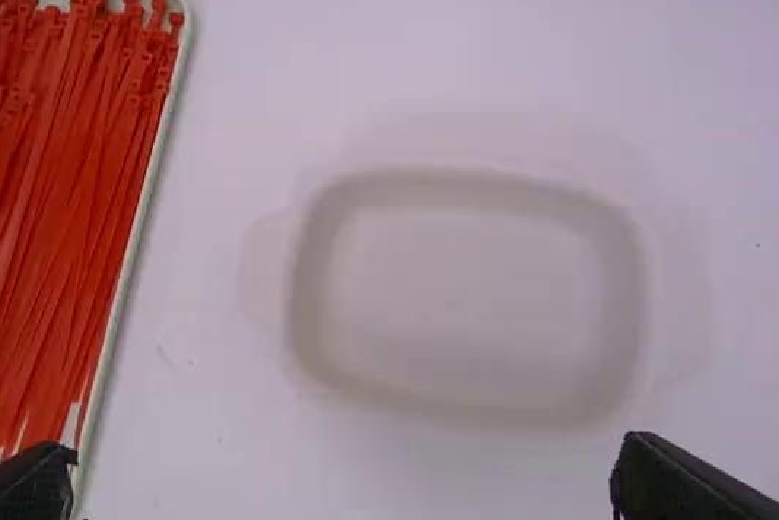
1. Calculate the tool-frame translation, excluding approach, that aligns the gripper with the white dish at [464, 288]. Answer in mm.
Right: 69 mm, down: 87 mm.
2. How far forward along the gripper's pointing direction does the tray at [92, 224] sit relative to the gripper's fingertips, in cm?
About 26.9 cm.
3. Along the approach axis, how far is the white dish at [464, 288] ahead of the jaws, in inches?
About 8.7 in.
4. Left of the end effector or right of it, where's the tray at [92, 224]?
Left.
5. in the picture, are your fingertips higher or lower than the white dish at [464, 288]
Lower.
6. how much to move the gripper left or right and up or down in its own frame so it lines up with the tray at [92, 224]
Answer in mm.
Left: 162 mm, down: 67 mm.
